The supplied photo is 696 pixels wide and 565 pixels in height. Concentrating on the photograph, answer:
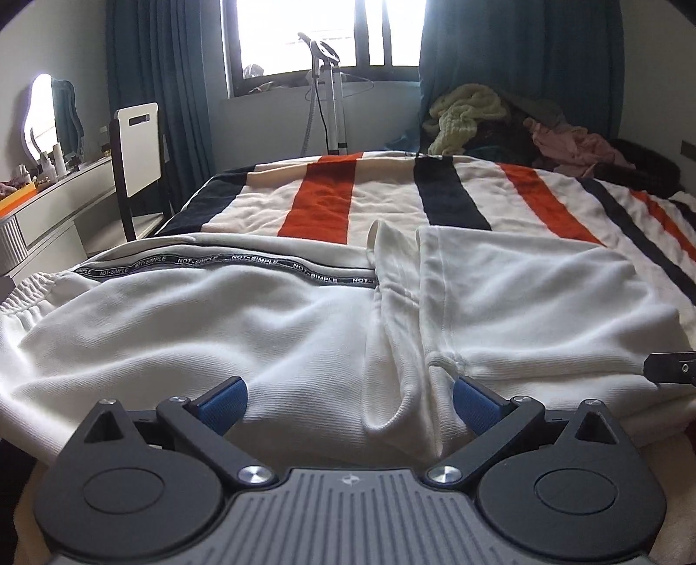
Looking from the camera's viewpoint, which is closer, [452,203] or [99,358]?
[99,358]

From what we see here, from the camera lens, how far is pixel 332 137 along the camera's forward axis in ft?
5.118

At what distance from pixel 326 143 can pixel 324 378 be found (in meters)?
1.685

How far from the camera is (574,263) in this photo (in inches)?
10.23

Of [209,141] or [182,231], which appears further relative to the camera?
[209,141]

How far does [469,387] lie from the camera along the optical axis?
125 mm

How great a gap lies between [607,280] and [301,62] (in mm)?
2013

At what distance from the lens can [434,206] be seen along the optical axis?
52.2cm

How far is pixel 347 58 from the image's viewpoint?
1558 mm

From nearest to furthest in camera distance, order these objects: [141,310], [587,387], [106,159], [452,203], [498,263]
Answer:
1. [587,387]
2. [141,310]
3. [498,263]
4. [452,203]
5. [106,159]

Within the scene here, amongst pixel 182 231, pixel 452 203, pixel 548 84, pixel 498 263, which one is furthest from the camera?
pixel 548 84

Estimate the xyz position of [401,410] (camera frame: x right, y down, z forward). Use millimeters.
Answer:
(24, 55, 158)

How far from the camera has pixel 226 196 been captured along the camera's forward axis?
0.553 metres

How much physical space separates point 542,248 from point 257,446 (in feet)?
1.041

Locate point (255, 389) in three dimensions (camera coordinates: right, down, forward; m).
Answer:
(-0.054, 0.048, 0.169)

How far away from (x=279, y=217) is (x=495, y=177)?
47.7 centimetres

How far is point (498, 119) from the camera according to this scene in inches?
50.21

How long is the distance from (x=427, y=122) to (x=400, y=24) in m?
0.726

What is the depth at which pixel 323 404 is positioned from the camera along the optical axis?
0.164 meters

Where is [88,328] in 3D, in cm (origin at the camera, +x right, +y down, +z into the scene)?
(-21.5, 2.2, 19.9)

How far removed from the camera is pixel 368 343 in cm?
20.3

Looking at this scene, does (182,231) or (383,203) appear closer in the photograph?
(182,231)

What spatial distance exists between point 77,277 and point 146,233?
3.954 ft
